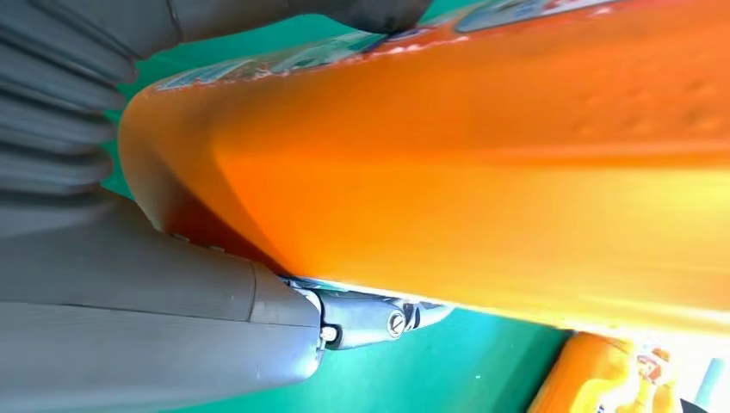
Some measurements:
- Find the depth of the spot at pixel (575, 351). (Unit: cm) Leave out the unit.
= 38.5
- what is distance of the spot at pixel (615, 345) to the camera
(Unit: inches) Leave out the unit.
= 14.9
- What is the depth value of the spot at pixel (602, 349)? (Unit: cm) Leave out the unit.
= 37.6
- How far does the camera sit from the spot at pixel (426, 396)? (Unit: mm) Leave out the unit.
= 299
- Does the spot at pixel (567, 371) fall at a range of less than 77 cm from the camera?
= yes
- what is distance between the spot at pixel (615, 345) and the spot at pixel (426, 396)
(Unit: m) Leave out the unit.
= 0.224
